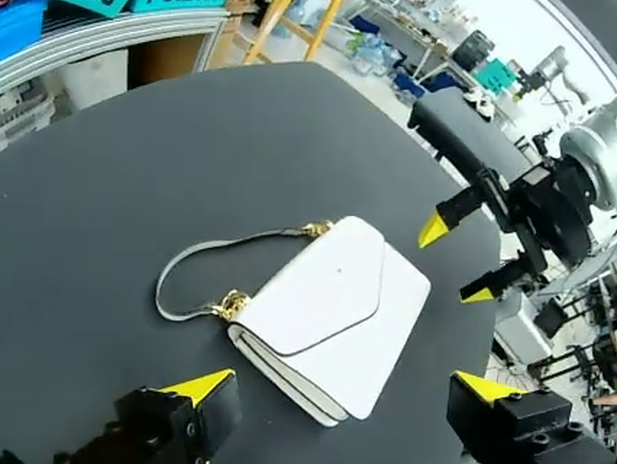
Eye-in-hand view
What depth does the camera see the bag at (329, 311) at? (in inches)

10.7 inches

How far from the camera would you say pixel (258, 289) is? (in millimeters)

309 millimeters

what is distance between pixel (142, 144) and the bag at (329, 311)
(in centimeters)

31.2 centimeters

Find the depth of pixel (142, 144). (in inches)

13.7 inches

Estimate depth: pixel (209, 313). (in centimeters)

26.9 centimeters

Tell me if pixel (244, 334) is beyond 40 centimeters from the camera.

nope

